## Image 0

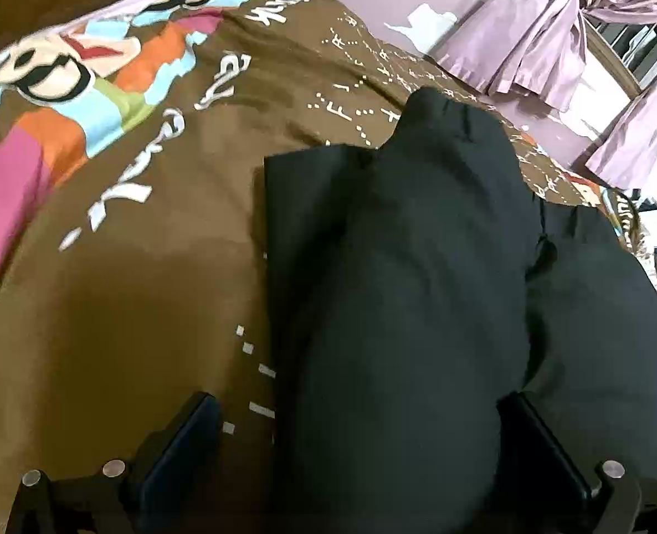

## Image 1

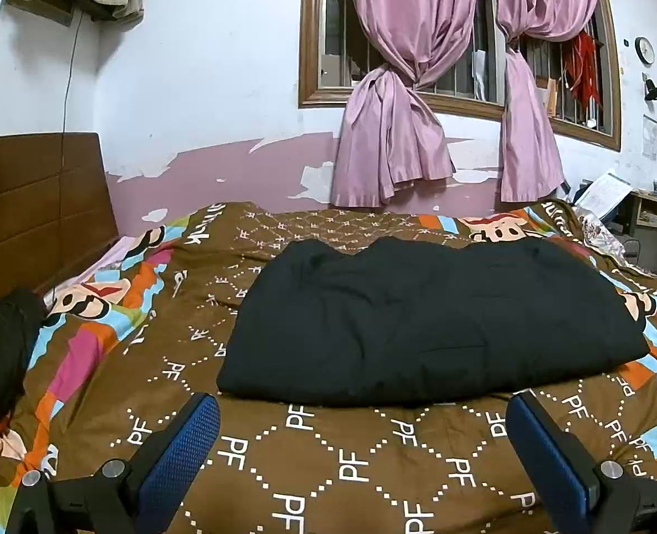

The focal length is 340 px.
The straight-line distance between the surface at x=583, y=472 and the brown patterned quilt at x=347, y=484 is 0.236m.
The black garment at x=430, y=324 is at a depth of 0.320m.
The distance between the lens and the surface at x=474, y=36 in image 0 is 0.772m.
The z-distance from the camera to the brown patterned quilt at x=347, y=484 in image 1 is 0.241m.
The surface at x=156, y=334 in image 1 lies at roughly 0.475m from the camera.
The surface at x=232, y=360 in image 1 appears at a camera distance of 0.312m.
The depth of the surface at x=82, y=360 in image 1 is 0.435m.
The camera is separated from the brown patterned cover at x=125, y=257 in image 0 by 0.154m.
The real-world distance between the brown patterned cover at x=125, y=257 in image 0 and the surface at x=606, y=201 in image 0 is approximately 1.450m.
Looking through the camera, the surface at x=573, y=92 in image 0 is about 0.826m away.
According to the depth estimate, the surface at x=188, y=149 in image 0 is 0.222m from the camera.
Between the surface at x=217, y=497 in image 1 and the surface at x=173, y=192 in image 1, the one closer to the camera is the surface at x=217, y=497 in image 1.
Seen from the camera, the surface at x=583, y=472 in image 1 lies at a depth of 0.053m.
